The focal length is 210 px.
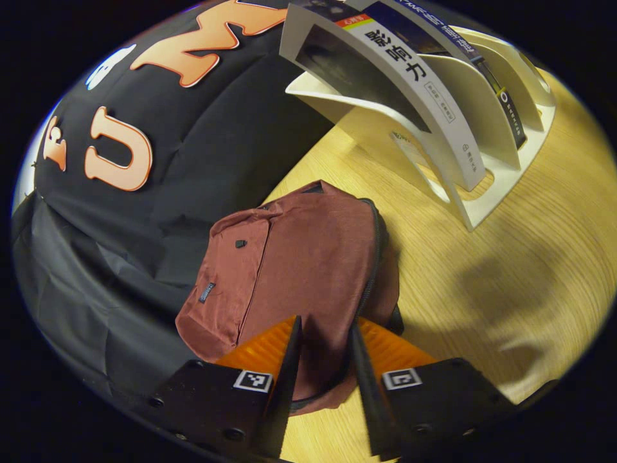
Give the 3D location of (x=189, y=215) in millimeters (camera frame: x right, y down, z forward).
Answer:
(-383, -61, 584)

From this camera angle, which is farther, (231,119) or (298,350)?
(231,119)

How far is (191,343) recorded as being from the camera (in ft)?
0.731

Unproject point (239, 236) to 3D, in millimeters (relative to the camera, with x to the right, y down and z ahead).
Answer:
(-121, 9, 345)

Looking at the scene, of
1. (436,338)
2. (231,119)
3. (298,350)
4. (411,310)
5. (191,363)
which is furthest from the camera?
(231,119)

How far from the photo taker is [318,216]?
0.205 metres

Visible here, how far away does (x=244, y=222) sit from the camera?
35.0 centimetres

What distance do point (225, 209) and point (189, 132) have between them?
30.0cm

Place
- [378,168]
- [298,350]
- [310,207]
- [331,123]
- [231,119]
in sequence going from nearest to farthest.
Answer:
[298,350] < [310,207] < [378,168] < [231,119] < [331,123]

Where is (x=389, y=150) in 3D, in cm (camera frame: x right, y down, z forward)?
(7.6, -8.8, 17.1)

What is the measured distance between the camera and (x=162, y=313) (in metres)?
0.542

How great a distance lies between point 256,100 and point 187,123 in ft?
0.606

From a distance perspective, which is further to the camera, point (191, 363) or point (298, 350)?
point (298, 350)

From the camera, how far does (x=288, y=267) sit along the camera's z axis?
0.655 feet

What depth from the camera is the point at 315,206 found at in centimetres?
21.8

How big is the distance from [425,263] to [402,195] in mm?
111

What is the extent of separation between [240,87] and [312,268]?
0.493m

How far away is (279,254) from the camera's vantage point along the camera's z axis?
0.739 feet

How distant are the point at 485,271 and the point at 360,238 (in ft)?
0.401

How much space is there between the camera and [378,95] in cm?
14.1

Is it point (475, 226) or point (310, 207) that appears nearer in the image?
point (475, 226)

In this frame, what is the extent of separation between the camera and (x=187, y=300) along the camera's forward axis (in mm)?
358

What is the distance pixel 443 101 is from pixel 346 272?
0.552 ft
